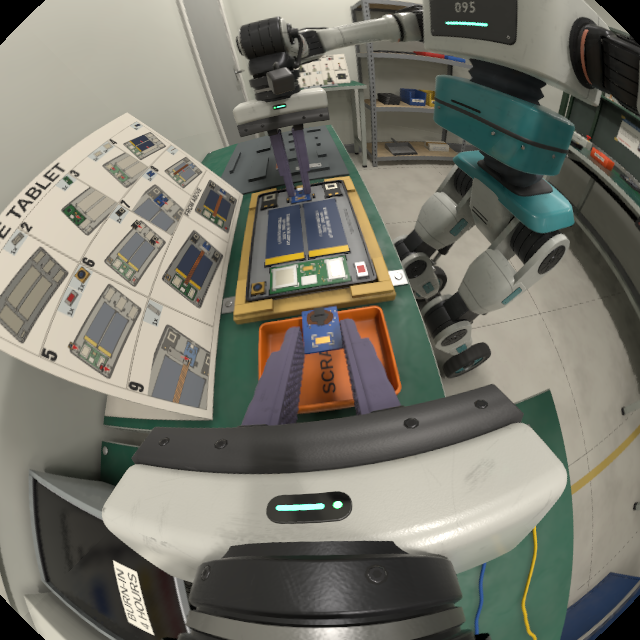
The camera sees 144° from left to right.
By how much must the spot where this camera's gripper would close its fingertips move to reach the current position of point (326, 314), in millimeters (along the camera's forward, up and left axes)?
(18, 19, -4)

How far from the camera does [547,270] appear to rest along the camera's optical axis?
439mm

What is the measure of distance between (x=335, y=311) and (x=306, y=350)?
46 millimetres

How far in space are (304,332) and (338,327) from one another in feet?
0.097

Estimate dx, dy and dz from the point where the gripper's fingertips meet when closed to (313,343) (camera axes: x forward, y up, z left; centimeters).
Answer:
(0.2, -0.6, 0.7)

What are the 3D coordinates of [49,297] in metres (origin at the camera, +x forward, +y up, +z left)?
(0.130, 0.020, 0.236)

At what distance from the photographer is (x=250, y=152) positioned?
0.597 metres

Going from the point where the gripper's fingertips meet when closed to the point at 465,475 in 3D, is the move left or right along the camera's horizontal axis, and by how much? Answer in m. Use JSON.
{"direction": "right", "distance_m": 0.031}

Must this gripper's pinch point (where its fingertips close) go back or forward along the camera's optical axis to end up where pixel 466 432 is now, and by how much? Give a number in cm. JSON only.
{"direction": "back", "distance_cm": 15.1}

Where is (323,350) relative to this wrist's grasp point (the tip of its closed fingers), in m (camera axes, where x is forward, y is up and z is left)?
(-0.003, -0.011, -0.001)

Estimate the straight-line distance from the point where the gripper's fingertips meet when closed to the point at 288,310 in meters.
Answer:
0.089

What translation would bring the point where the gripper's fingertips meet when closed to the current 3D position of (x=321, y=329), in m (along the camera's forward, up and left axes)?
(0.010, 0.006, 0.000)

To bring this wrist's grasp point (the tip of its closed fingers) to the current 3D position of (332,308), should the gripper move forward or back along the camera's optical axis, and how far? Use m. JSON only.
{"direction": "forward", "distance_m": 0.022}

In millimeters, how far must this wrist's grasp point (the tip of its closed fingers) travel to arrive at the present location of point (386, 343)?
73

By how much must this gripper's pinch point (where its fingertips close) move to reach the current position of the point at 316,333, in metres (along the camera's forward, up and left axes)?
(0.008, 0.002, 0.005)

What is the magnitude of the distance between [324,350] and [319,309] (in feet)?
0.136

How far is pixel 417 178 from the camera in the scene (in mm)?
1758

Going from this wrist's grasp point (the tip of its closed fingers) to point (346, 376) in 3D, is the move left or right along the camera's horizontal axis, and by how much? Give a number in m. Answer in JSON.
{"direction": "right", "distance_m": 0.024}

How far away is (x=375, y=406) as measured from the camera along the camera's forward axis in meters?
0.093

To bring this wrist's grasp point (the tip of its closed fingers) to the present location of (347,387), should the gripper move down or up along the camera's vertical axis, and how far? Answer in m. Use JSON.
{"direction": "down", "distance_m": 0.052}
